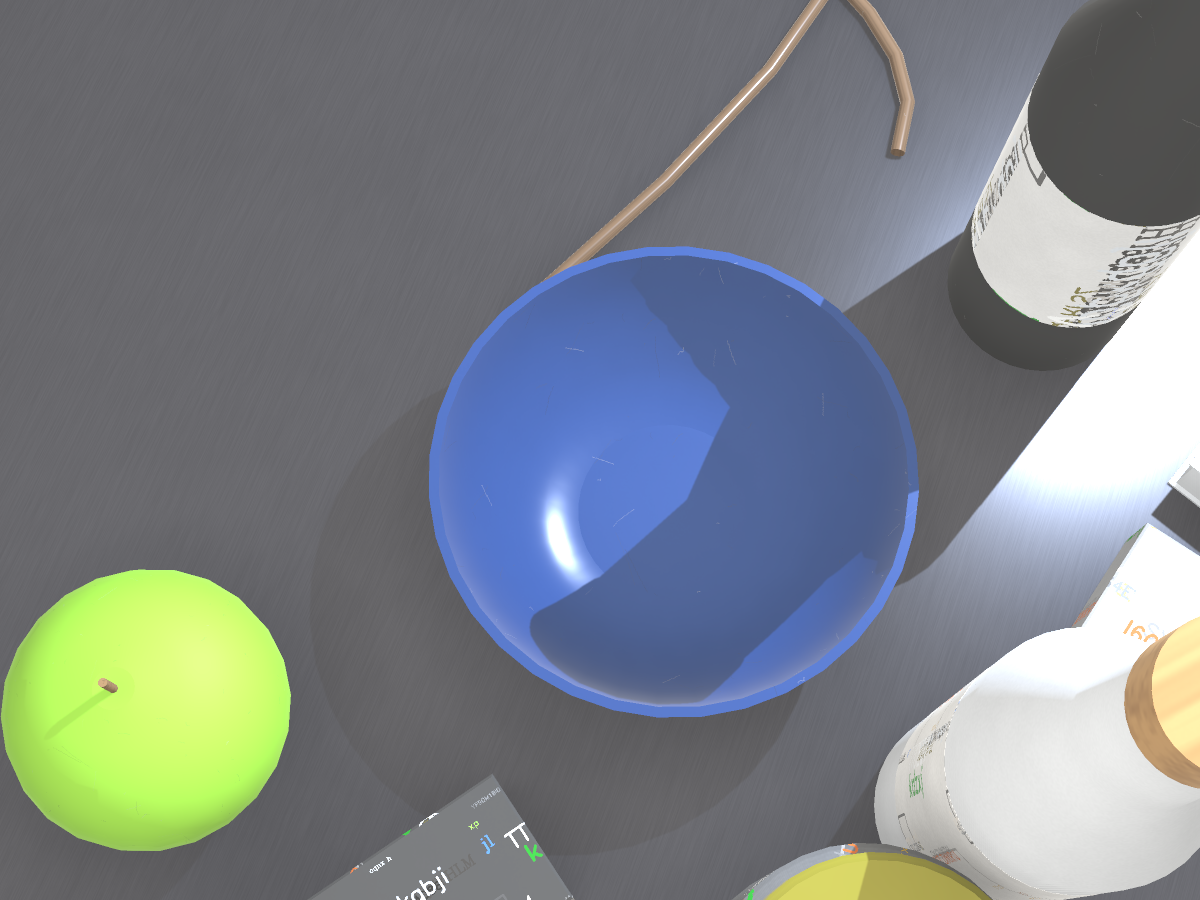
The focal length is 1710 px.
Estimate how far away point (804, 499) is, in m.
0.54
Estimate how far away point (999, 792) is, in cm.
37.9
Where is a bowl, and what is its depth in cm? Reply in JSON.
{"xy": [673, 482], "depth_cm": 55.0}
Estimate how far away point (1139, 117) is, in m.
0.42
